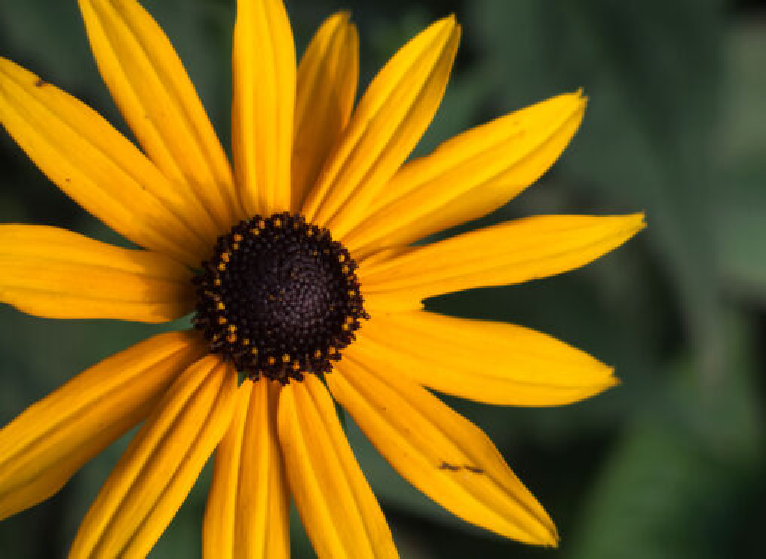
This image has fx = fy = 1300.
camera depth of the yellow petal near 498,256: 4.7 inches.
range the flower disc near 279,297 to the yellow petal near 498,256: 0.8 inches.
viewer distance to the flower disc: 4.5 inches.
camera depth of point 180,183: 4.6 inches.
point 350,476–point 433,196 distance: 1.1 inches.
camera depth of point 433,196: 4.7 inches.
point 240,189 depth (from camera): 4.7 inches.
